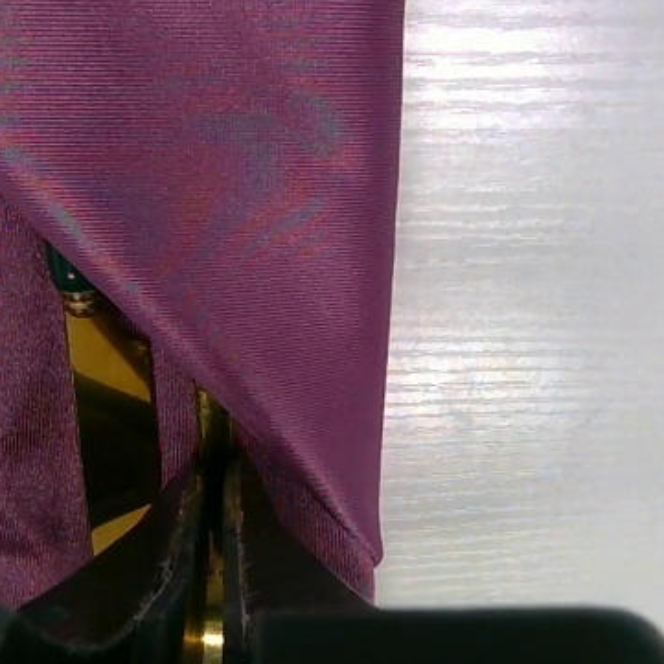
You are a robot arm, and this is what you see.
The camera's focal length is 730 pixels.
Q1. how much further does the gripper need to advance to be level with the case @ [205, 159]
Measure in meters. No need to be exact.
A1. around 0.03 m

